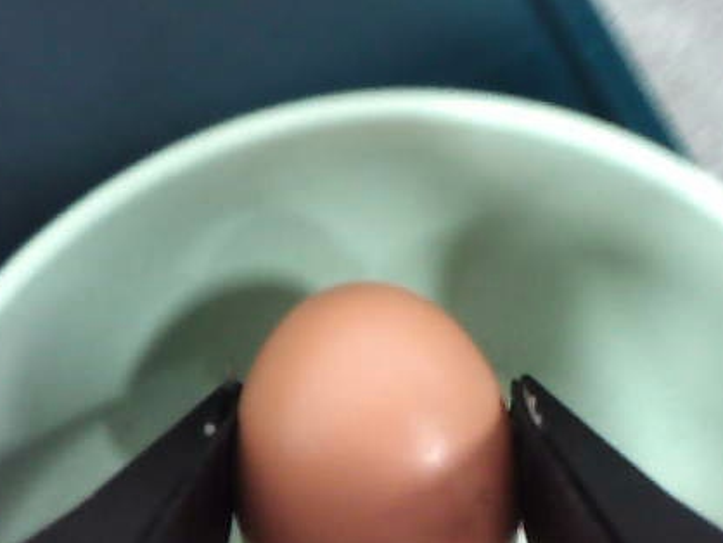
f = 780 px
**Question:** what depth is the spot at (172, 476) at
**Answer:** 3.8 inches

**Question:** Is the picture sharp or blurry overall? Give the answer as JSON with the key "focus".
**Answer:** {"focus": "blurry"}

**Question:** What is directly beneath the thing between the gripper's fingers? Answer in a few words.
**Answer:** a pale green bowl

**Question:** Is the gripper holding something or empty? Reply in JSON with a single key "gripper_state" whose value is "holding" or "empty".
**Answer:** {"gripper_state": "holding"}

